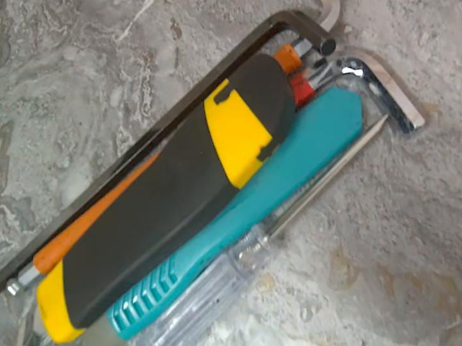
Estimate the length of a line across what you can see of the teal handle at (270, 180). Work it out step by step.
True size ≈ 14.3 cm
Endpoints: (115, 331), (358, 96)
Apparent size = √((358 - 115)² + (331 - 96)²) = 338 px
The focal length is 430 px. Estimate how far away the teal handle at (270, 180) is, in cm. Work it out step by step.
Distance from the camera = focal length · true size / apparent size = 430 · 14.3 / 338 = 18.2 cm
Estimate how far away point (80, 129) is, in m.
0.23
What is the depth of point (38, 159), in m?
0.23
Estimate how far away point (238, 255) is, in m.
0.20
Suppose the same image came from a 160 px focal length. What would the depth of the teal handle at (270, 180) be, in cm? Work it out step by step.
Distance from the camera = focal length · true size / apparent size = 160 · 14.3 / 338 = 6.8 cm
